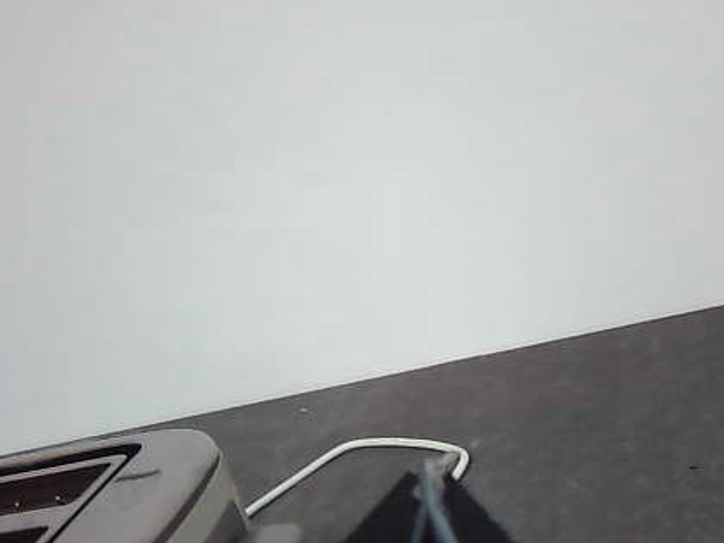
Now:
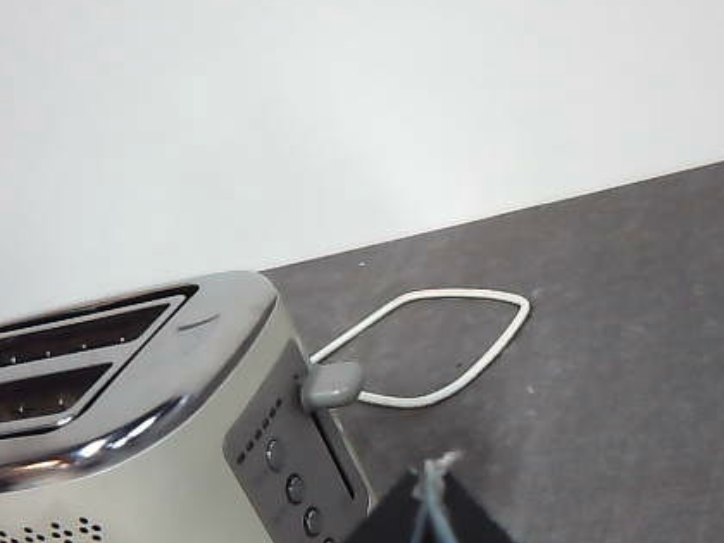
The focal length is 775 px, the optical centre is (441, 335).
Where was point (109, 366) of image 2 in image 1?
[44, 530]
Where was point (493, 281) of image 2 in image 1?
[433, 432]
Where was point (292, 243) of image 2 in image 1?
[234, 387]
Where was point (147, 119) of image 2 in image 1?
[97, 265]
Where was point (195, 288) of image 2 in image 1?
[137, 448]
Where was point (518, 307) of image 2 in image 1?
[457, 458]
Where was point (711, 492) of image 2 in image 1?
out of view
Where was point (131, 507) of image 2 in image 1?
out of view
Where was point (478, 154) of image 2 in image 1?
[420, 307]
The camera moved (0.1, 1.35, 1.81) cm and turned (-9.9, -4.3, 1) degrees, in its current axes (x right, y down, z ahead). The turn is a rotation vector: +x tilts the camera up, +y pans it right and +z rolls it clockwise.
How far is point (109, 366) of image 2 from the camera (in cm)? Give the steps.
In image 1: (44, 530)
Lens distortion: small
Without the rotation = (44, 530) rotated by (9.9, 4.3, -1) degrees = (127, 394)
Disparity in y = 394 - 366 = 28 px
Pixels from centre = 394 - 335 = 59 px
Depth = (focal length * move down - pixels from centre * move ahead) / disparity = (775 * 1.35 - 59 * 1.81) / 28 = (1046.25 - 106.79) / 28 = 939.46 / 28 = 33.6 cm
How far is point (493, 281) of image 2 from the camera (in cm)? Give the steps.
In image 1: (433, 432)
Lens distortion: small
Without the rotation = (433, 432) rotated by (9.9, 4.3, -1) degrees = (492, 297)
Disparity in y = 297 - 281 = 16 px
Pixels from centre = 297 - 335 = -38 px
Depth = (focal length * move down - pixels from centre * move ahead) / disparity = (775 * 1.35 - (-38) * 1.81) / 16 = (1046.25 - (-68.78)) / 16 = 1115.03 / 16 = 69.7 cm
